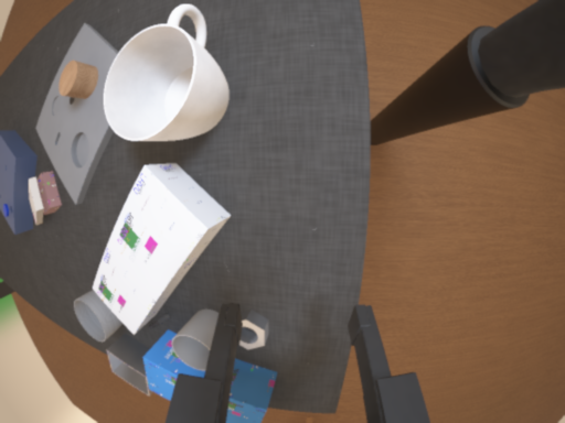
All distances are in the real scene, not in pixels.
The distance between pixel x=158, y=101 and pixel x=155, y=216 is 12.0 cm.
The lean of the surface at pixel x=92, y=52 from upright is 90 deg.
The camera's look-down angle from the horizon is 75 deg.
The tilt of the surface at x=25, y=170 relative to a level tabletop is 90 deg.
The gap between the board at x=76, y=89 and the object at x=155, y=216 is 10.5 cm.
